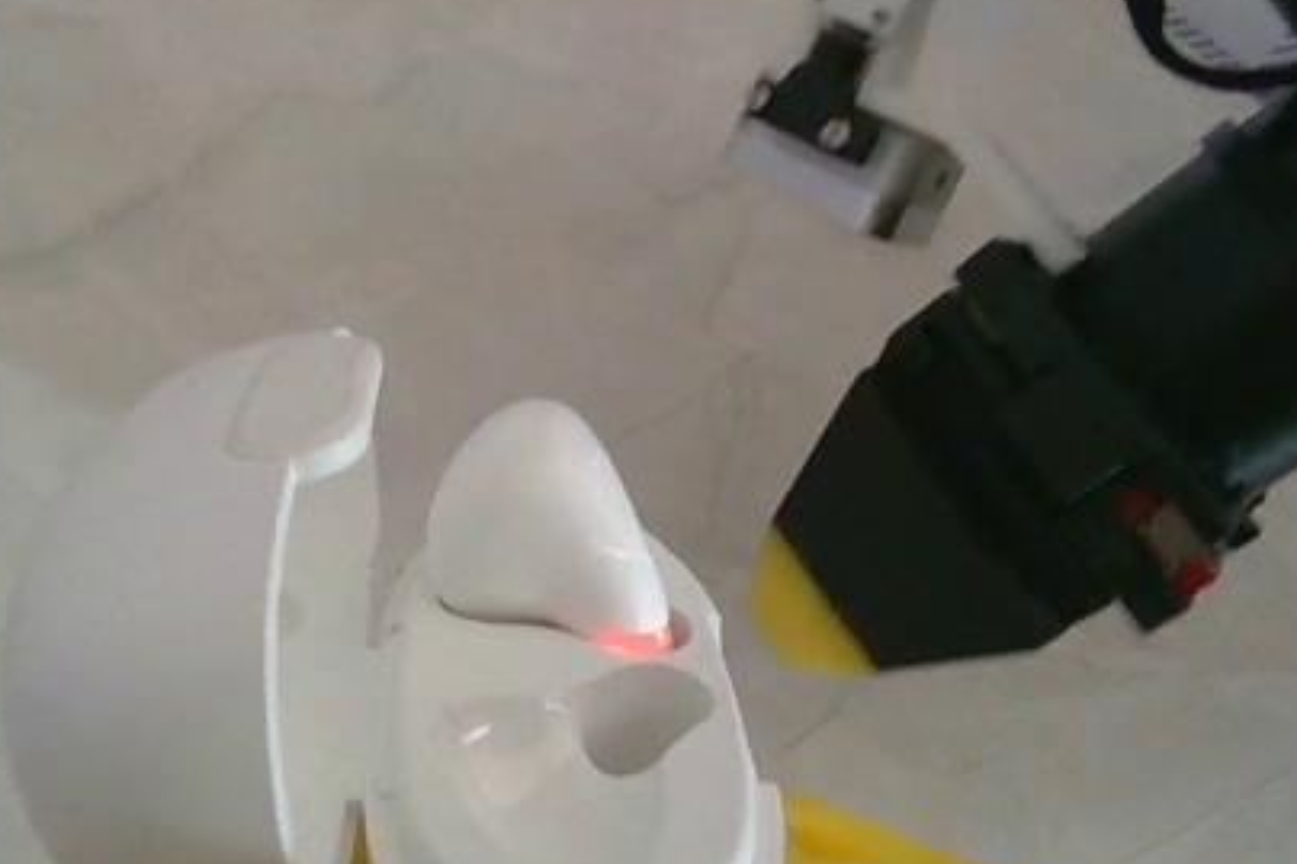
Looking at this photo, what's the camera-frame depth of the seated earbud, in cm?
~8 centimetres
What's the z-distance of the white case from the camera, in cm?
~6 centimetres
